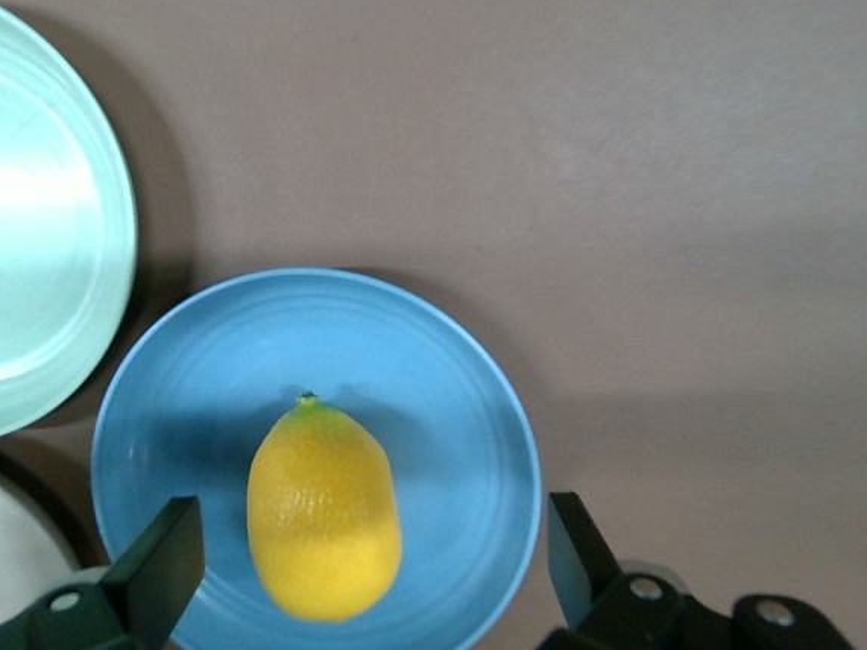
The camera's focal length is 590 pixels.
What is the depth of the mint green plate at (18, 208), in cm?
24.2
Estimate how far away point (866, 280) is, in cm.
24.9
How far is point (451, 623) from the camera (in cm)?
26.2
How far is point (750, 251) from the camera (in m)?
0.25
